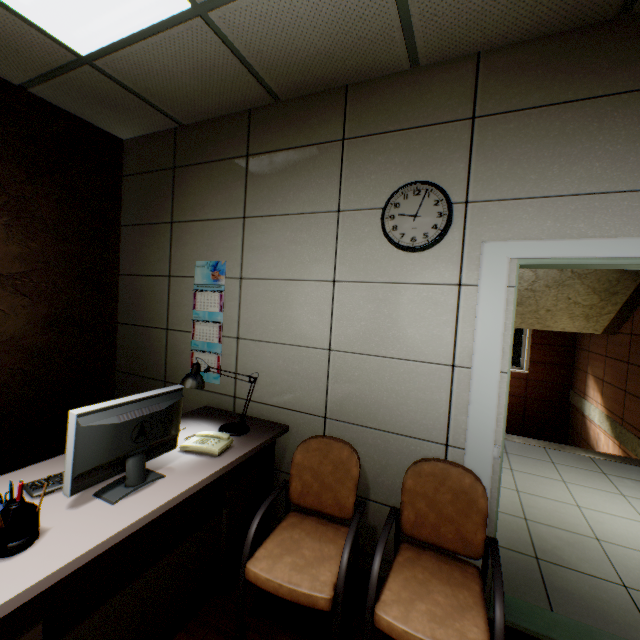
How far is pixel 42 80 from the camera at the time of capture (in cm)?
237

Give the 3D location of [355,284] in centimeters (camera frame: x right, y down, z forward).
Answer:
(24, -24, 219)

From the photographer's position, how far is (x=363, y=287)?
85.4 inches

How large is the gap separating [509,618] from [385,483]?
3.15 ft

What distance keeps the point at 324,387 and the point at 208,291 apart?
1.29 m

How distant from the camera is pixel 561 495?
3.24 meters

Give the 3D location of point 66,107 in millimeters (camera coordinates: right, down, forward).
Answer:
(-2115, -1773, 2670)

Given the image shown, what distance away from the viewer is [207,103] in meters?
2.50

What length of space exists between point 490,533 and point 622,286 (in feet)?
17.5

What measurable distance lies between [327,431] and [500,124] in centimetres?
220

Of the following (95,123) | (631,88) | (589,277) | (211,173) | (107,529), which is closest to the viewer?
(107,529)

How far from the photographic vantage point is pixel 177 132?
2867 mm

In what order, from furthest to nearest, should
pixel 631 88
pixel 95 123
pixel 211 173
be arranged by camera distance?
pixel 95 123 > pixel 211 173 > pixel 631 88

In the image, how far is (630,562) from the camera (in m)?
2.38

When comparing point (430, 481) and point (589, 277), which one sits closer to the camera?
point (430, 481)

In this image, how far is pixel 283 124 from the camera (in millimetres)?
2412

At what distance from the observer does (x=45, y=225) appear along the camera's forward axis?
2.64 m

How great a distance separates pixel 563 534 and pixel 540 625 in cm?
113

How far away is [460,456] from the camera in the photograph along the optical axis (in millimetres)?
1930

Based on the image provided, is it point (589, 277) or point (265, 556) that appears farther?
point (589, 277)

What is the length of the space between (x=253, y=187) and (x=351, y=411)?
6.13ft

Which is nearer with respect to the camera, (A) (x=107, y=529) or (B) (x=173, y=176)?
(A) (x=107, y=529)

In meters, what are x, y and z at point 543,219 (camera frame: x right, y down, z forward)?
(1.22, -0.55, 1.74)
